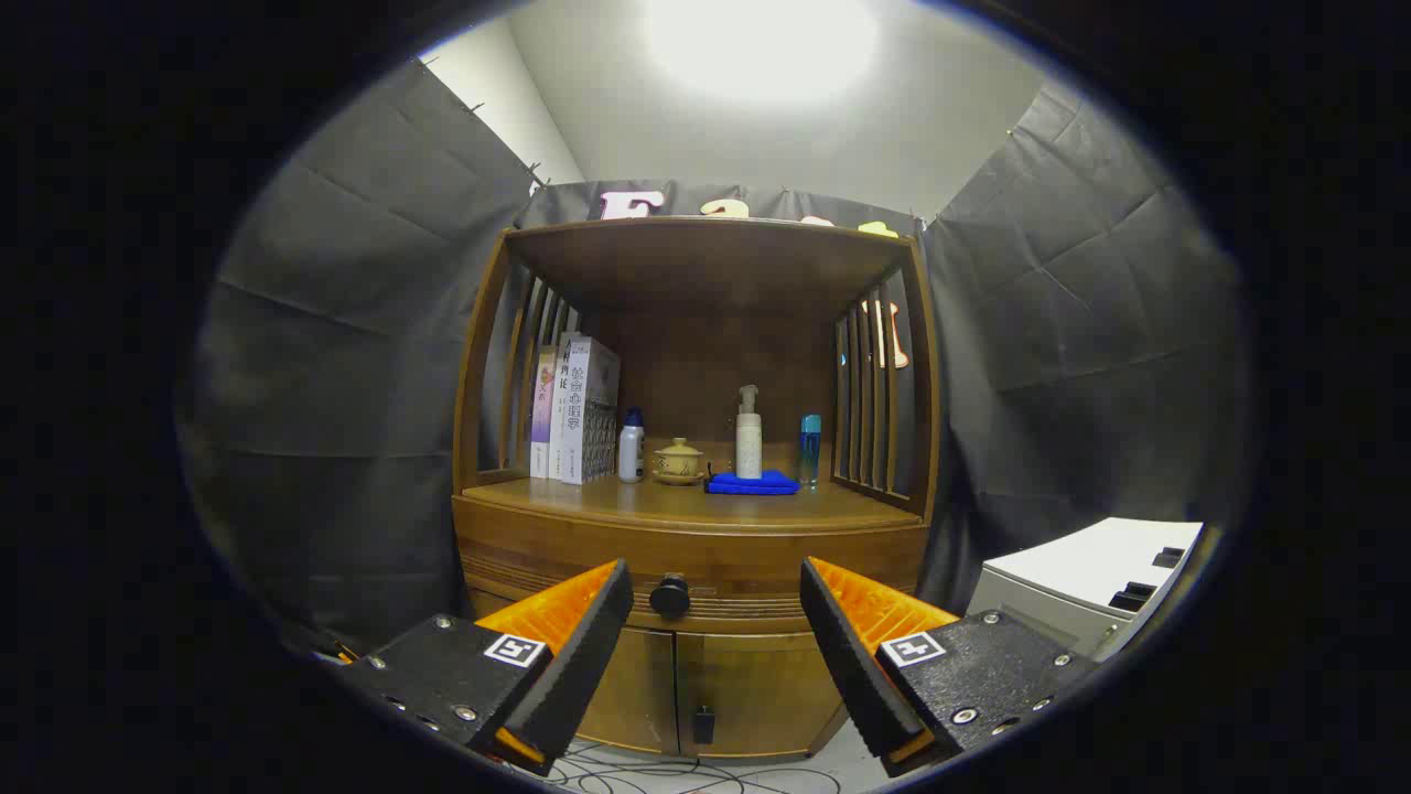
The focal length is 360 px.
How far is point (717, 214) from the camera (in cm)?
125.2
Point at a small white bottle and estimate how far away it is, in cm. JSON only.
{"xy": [746, 422], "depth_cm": 61.2}
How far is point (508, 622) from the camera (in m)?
0.080
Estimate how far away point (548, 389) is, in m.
0.522
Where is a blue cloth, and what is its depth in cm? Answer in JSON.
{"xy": [772, 483], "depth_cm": 51.9}
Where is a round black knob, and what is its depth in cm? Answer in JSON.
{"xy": [668, 597], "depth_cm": 28.8}
